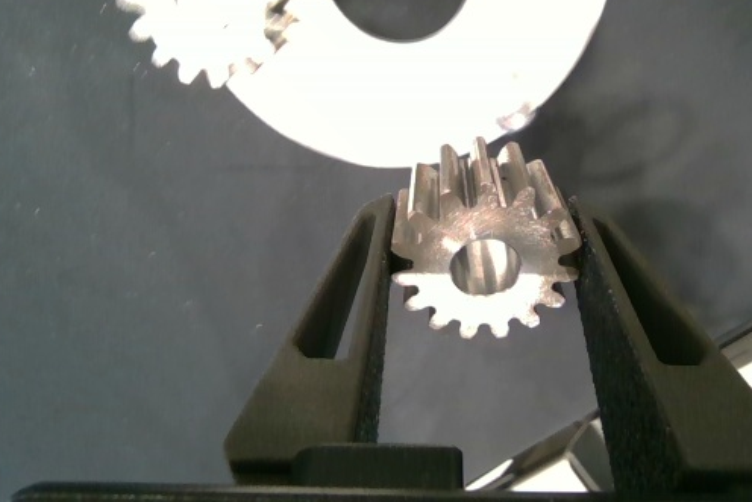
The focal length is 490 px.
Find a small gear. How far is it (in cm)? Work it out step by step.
Pixel: (206, 0)
Endpoints: (135, 21), (291, 21)
Span in pixels = 291 - 135 = 156 px
Physical span ≈ 4.1 cm
Depth = focal length · physical span / span in pixels = 490 · 4.1 / 156 = 12.9 cm
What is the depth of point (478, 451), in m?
0.290
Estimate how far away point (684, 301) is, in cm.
24.6
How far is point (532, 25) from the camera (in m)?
0.170
